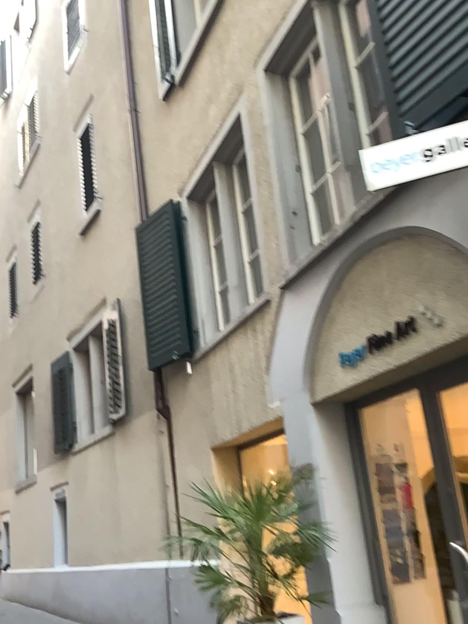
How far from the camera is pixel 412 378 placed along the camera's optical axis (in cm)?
395

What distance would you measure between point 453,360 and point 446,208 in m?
0.78

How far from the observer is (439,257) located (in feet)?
11.6

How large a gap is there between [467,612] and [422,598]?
3.05ft

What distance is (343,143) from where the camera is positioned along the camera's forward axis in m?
4.76

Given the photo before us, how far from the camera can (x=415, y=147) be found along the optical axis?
293cm

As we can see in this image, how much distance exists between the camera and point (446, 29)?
10.3 ft

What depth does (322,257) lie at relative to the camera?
462 cm

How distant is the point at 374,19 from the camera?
365 cm

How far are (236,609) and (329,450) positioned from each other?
3.61ft

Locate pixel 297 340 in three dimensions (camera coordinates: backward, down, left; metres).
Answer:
(-4.83, 0.18, -0.42)

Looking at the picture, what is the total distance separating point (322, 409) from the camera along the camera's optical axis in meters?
4.64

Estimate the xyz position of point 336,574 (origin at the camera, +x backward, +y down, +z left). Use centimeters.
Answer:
(-445, 158, -61)

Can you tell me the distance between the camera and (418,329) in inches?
146

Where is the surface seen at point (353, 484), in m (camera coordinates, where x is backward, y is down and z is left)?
(-4.62, 1.08, -0.75)
